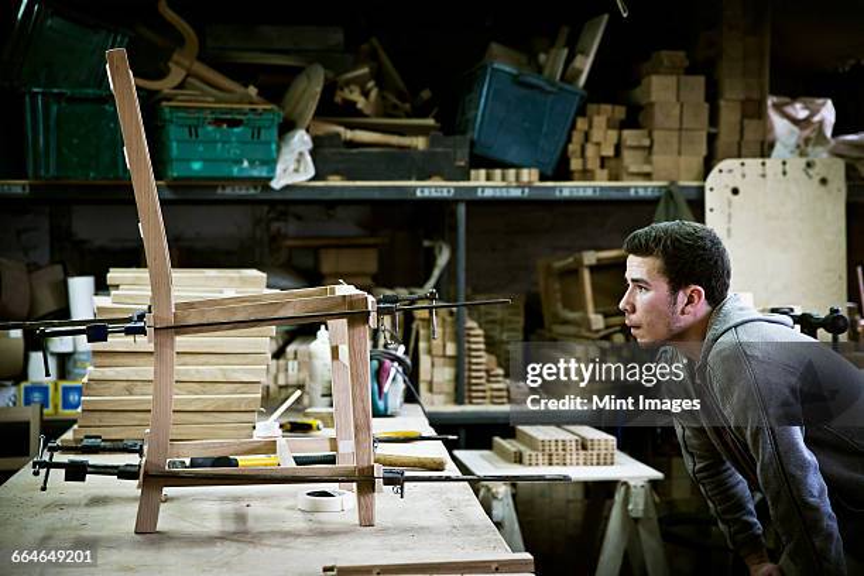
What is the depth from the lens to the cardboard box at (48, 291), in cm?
571.1
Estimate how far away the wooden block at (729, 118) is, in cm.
587.9
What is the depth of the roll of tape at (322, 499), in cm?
271.9
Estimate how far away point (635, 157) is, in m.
5.812
